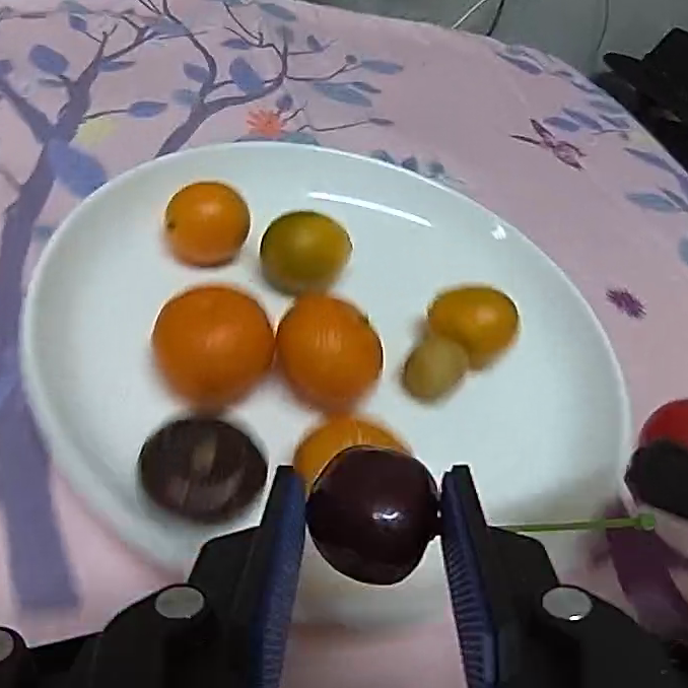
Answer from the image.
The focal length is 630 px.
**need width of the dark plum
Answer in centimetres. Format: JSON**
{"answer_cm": 2.6}

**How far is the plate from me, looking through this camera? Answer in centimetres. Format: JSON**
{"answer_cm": 31.2}

